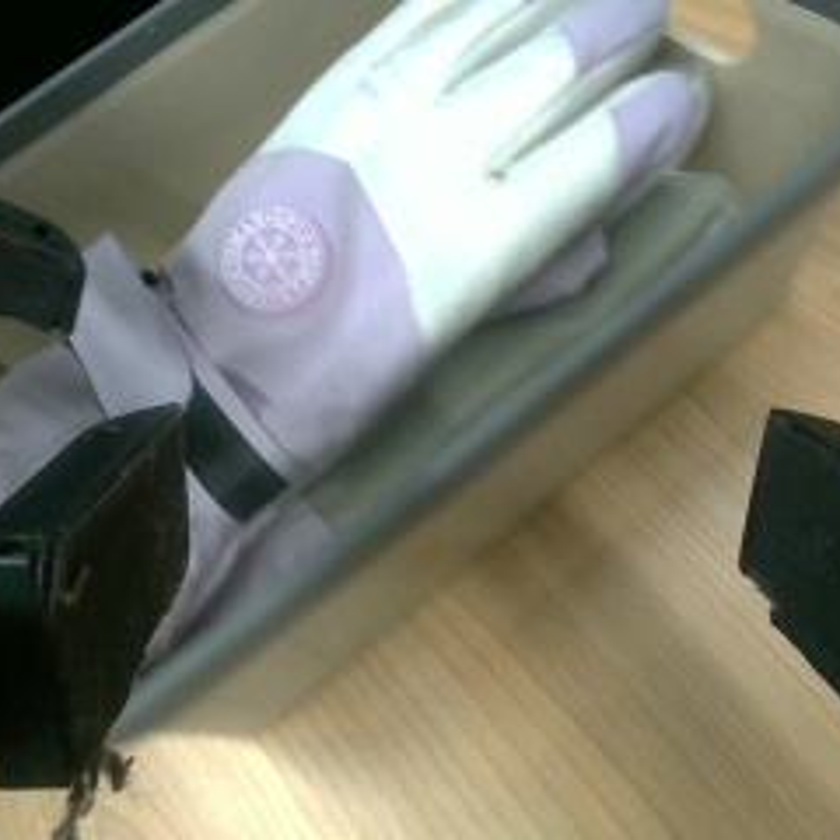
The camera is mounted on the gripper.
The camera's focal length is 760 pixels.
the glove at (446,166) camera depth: 19.9cm
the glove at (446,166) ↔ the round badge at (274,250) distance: 5.0cm
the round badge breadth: 2.9cm
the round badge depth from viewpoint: 20.2cm
